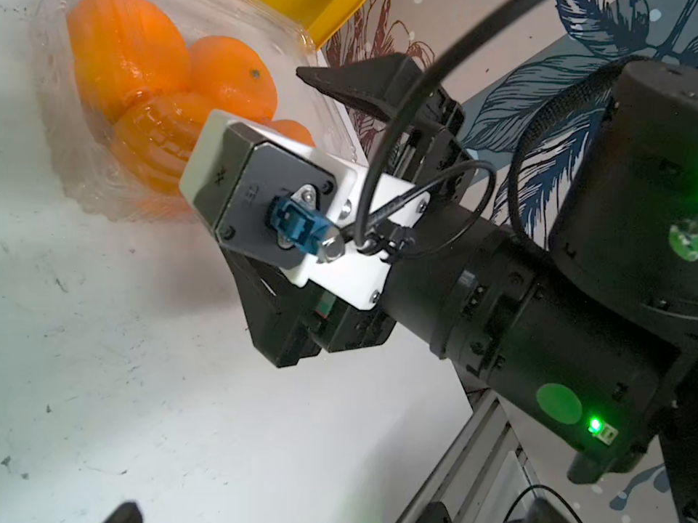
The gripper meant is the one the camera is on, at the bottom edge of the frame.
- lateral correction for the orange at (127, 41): left
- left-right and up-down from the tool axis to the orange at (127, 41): 11.5 centimetres to the left, 5.9 centimetres up
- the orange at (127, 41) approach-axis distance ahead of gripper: 23.4 centimetres
